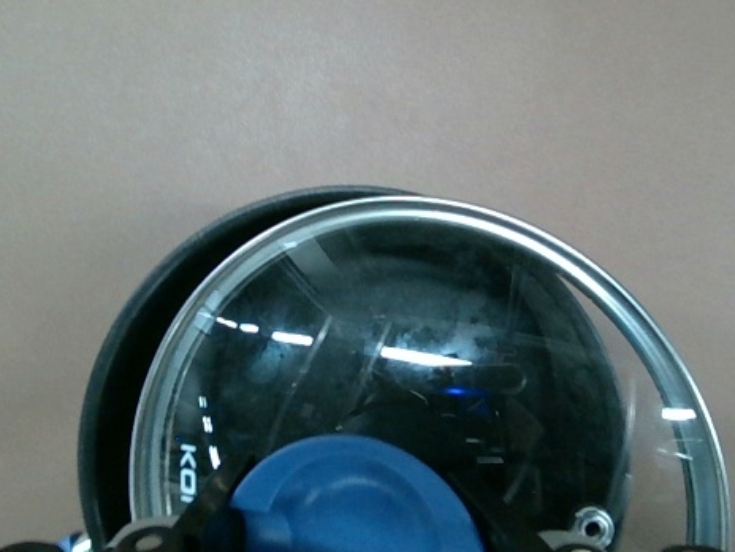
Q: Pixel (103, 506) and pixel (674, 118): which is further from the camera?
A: Pixel (674, 118)
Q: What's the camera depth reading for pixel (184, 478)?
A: 191 mm
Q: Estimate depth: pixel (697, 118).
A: 257 mm
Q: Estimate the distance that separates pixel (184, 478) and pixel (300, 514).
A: 79 mm
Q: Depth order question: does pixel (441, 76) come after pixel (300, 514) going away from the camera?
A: Yes
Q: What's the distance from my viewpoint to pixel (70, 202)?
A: 277 mm
